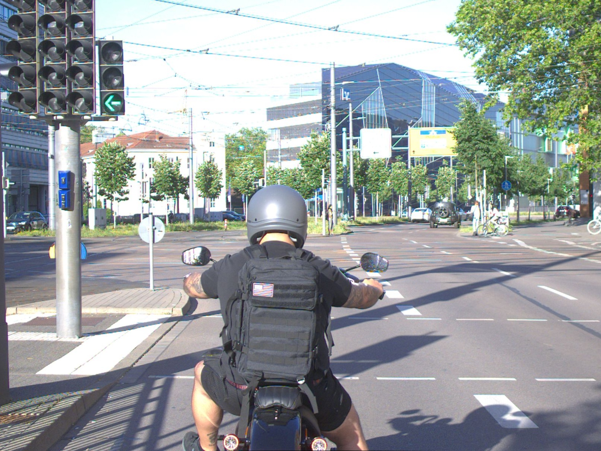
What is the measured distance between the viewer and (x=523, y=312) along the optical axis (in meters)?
18.4

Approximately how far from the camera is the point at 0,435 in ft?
26.0

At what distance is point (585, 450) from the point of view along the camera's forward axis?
8.15 m

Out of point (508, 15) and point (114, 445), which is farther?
point (508, 15)

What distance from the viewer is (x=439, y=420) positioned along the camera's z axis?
9.20 m

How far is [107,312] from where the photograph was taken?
17161 mm

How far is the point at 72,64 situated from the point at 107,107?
582 millimetres

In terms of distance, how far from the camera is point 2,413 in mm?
8671

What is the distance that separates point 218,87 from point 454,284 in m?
21.8

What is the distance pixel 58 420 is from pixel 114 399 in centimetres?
164

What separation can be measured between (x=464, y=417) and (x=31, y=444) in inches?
130

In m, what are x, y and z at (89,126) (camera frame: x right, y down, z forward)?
(-2.32, -1.09, 14.22)

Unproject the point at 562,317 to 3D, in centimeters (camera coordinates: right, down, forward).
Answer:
(362, 126, 1773)

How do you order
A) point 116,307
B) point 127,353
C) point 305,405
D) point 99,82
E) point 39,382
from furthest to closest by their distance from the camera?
point 116,307 > point 99,82 > point 127,353 > point 39,382 > point 305,405

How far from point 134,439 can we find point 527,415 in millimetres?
2945

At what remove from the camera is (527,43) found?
6454 cm

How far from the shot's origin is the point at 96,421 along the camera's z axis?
357 inches

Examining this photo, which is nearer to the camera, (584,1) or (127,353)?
(127,353)

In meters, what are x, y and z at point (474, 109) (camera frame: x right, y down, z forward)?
(10.08, -6.66, 74.59)

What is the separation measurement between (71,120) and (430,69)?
81.4ft

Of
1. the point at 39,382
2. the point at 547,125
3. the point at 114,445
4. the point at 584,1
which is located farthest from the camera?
the point at 547,125

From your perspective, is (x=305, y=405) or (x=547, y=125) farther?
(x=547, y=125)

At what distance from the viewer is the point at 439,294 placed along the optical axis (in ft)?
69.4
